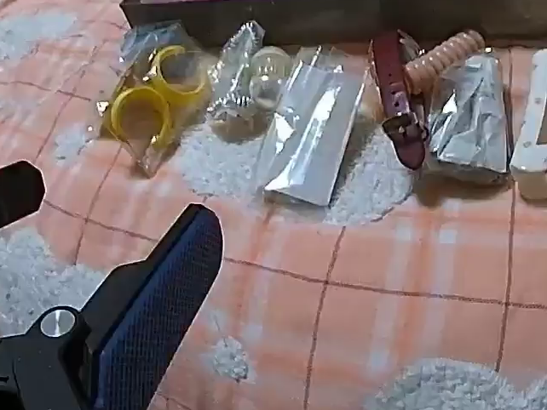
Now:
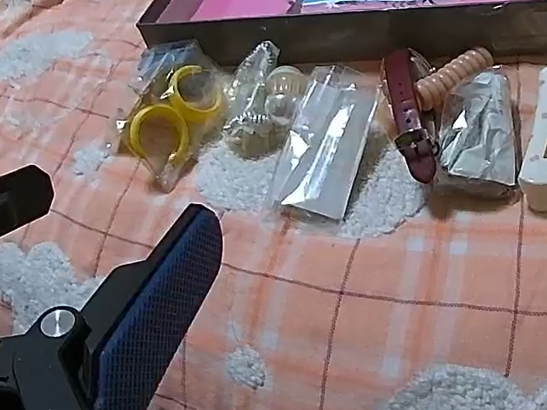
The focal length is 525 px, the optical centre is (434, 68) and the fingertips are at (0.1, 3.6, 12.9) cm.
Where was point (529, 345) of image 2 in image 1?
[521, 339]
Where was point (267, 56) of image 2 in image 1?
[251, 37]
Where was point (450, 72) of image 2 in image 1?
[440, 55]
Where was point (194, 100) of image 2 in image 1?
[177, 82]
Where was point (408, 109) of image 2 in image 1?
[397, 92]
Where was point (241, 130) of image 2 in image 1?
[225, 113]
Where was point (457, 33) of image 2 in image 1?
[448, 15]
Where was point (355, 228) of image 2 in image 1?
[341, 215]
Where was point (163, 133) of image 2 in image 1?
[145, 116]
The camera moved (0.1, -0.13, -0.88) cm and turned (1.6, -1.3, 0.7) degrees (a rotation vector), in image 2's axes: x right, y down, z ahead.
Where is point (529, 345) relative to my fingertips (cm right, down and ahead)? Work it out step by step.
In image 1: (521, 339)
Lens distortion: too large to triangulate
Depth ≈ 19.4 cm
Right of the camera ≈ 3.9 cm
Down from the camera ≈ 11.6 cm
Offset = (right, down, depth) − fingertips = (3.9, 11.6, 19.4) − (0.1, 3.6, 12.9) = (3.8, 8.0, 6.5) cm
Between the fingers? no
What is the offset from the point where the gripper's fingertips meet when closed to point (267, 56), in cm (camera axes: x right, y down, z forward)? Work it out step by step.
In image 1: (251, 37)
Lens distortion: small
Without the rotation = (251, 37) rotated by (-1.6, 1.3, -0.7) degrees = (264, 54)
Shift in x = 264 − 267 = -3 px, too small to triangulate
Depth ≈ 31.4 cm
Right of the camera ≈ -10.4 cm
Down from the camera ≈ -0.7 cm
Offset = (right, down, depth) − fingertips = (-10.4, -0.7, 31.4) − (0.1, 3.6, 12.9) = (-10.5, -4.3, 18.5) cm
Between the fingers? no
